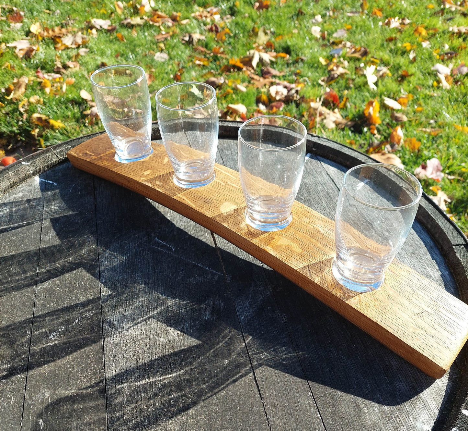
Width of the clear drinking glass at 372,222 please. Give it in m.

0.062 m

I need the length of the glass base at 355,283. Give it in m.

0.040 m

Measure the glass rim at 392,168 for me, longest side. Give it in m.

0.065 m

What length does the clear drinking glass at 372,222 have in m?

0.108 m

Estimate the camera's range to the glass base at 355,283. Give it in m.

0.523 m

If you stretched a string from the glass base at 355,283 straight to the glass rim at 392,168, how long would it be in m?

0.103 m

